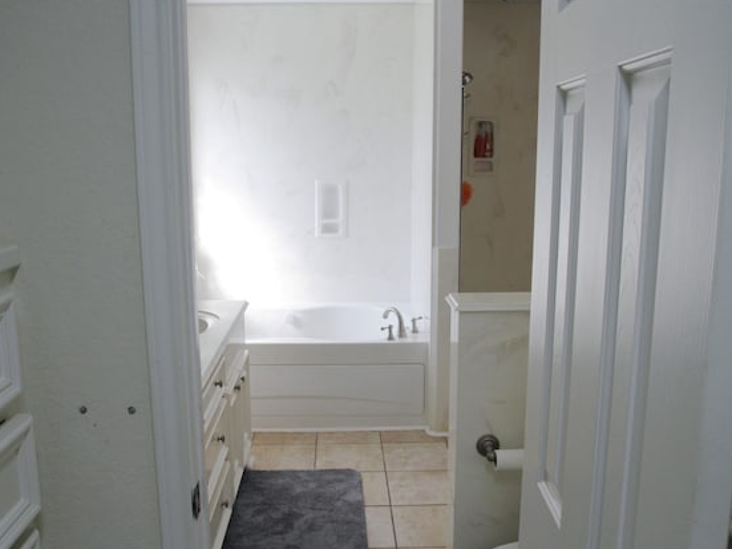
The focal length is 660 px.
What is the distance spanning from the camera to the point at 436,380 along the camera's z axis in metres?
3.48

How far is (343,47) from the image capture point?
4.18 meters

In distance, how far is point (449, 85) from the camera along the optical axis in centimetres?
323

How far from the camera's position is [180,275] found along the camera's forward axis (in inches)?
38.6

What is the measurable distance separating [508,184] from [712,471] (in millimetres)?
3547

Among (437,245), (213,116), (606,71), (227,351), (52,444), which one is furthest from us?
(213,116)

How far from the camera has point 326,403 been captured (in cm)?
361

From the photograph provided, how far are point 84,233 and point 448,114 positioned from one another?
2.53m

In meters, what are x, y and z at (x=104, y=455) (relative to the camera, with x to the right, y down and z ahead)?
(-0.41, 0.28, 1.02)

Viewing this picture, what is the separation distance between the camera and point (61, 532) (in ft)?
3.43

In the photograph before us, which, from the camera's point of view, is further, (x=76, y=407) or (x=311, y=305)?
(x=311, y=305)

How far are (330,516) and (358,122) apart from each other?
8.17ft

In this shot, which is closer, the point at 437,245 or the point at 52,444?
the point at 52,444

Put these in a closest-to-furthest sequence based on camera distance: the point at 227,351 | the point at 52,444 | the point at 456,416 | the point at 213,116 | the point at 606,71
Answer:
the point at 606,71, the point at 52,444, the point at 456,416, the point at 227,351, the point at 213,116

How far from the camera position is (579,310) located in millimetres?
968

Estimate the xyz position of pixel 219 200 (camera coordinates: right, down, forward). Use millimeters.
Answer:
(-954, -485, 4326)

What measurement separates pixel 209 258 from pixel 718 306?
4011 millimetres

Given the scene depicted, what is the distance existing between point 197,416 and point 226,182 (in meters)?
3.43

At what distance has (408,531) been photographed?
104 inches

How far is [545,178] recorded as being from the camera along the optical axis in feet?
3.72

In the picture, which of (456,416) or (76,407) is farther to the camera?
(456,416)

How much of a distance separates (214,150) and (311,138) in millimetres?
633

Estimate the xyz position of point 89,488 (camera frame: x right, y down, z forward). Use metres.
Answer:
(-0.43, 0.33, 1.03)
